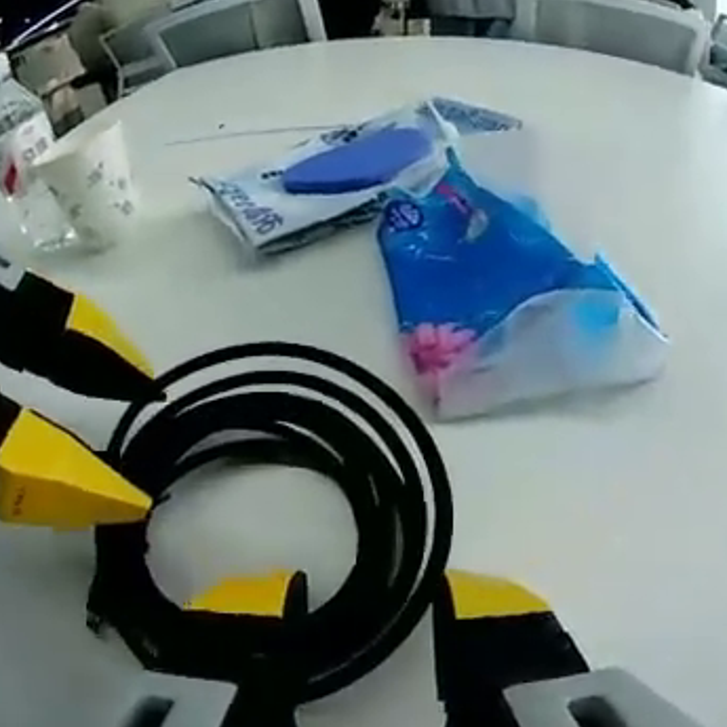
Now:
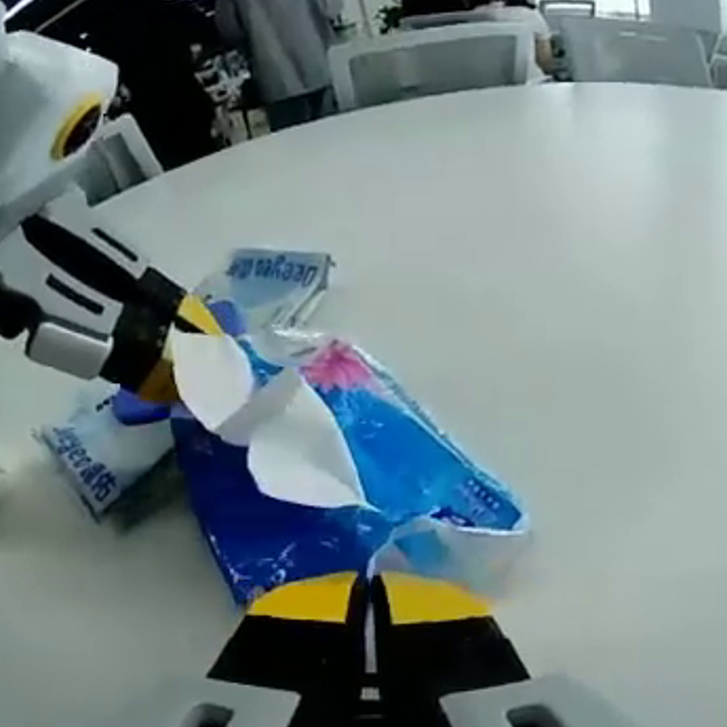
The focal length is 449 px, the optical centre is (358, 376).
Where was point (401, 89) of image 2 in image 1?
[576, 38]
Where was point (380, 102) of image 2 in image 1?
[552, 42]
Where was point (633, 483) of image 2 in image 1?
out of view
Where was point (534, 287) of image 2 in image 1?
[679, 212]
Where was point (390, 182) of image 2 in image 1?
[563, 102]
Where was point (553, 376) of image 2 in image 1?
[687, 272]
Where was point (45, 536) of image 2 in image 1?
[169, 268]
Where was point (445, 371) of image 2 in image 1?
[602, 236]
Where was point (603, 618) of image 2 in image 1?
[707, 456]
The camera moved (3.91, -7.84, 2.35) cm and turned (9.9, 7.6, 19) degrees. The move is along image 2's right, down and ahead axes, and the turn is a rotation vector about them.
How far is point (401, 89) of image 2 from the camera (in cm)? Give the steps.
Same point in image 1: (576, 38)
Lens distortion: too large to triangulate
Estimated depth ≈ 79.2 cm
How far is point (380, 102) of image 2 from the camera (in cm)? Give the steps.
Same point in image 1: (552, 42)
Lens distortion: too large to triangulate
Estimated depth ≈ 81.1 cm
